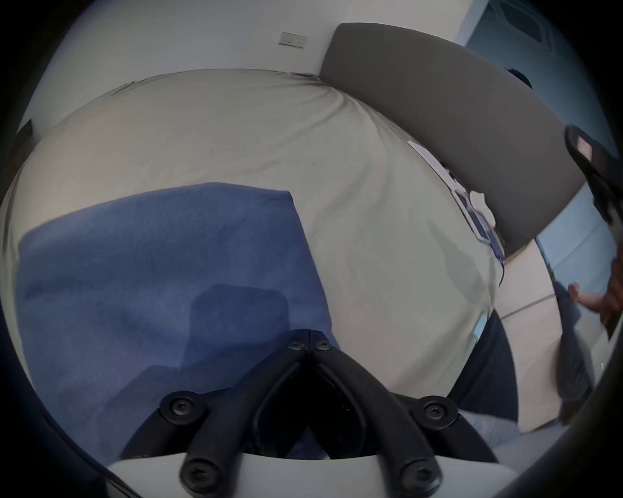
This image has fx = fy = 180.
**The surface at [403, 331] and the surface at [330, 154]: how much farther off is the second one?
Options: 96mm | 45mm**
96mm

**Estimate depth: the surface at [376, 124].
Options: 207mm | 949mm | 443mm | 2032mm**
443mm

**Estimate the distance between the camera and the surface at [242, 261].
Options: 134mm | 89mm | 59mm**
134mm

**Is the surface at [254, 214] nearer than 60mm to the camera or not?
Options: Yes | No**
No

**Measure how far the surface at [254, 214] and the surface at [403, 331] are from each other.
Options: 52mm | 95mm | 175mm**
175mm

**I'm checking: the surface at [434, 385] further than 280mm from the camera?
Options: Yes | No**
No

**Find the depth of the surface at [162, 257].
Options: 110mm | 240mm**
110mm

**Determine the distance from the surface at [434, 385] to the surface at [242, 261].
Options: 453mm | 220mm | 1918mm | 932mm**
220mm

